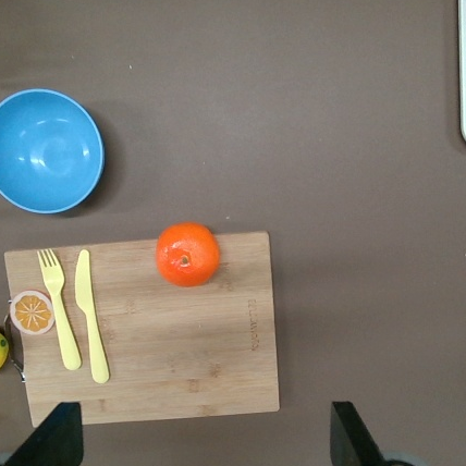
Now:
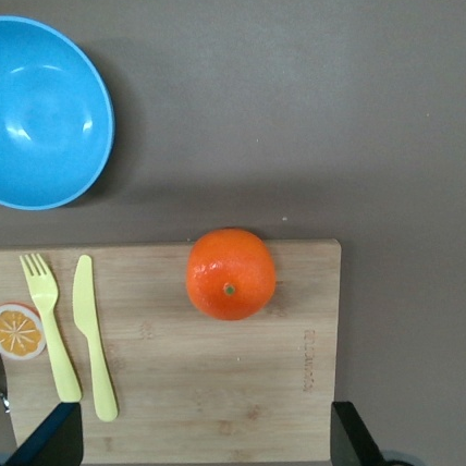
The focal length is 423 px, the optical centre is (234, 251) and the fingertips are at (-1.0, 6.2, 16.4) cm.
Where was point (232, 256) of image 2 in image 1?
[186, 237]
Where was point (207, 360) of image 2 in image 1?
[176, 328]
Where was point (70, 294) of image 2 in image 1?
[73, 280]
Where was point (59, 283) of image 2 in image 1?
[65, 272]
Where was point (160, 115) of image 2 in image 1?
[136, 149]
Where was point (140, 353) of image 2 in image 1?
[126, 325]
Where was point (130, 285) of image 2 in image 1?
[117, 271]
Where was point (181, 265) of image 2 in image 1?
[153, 253]
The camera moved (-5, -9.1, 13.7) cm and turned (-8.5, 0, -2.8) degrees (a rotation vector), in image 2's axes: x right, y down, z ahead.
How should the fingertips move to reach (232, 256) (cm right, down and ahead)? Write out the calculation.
Same point in image 1: (186, 237)
Lens distortion: small
With the camera's turn undone = (186, 237) rotated by (8.5, 0, 2.8) degrees = (188, 171)
Parallax in y = 171 - 256 = -85 px
Pixels from centre = 171 - 251 = -80 px
Depth = (focal length * move down - pixels from centre * move ahead) / parallax = (423 * (-9.1) - (-80) * 13.7) / (-85) = (-3849.3 - (-1096)) / (-85) = -2753.3 / (-85) = 32.4 cm
Right of the camera = (x - centre x) * depth / focal length = (232 - 234) * 32.4 / 423 = -0.2 cm
Down from the camera = (y - centre y) * depth / focal length = (256 - 251) * 32.4 / 423 = 0.4 cm
Offset = (right, down, depth) - fingertips = (-0.2, 0.4, 32.4) - (-1.0, 6.2, 16.4) = (0.8, -5.8, 16.0) cm
Between the fingers? no
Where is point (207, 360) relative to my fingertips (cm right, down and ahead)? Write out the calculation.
Same point in image 1: (176, 328)
Lens distortion: small
With the camera's turn undone = (176, 328) rotated by (8.5, 0, 2.8) degrees = (175, 262)
Parallax in y = 262 - 360 = -98 px
Pixels from centre = 262 - 251 = 11 px
Depth = (focal length * move down - pixels from centre * move ahead) / parallax = (423 * (-9.1) - 11 * 13.7) / (-98) = (-3849.3 - 150.7) / (-98) = -4000 / (-98) = 40.8 cm
Right of the camera = (x - centre x) * depth / focal length = (207 - 234) * 40.8 / 423 = -2.6 cm
Down from the camera = (y - centre y) * depth / focal length = (360 - 251) * 40.8 / 423 = 10.5 cm
Offset = (right, down, depth) - fingertips = (-2.6, 10.5, 40.8) - (-1.0, 6.2, 16.4) = (-1.6, 4.3, 24.4) cm
Between the fingers? no
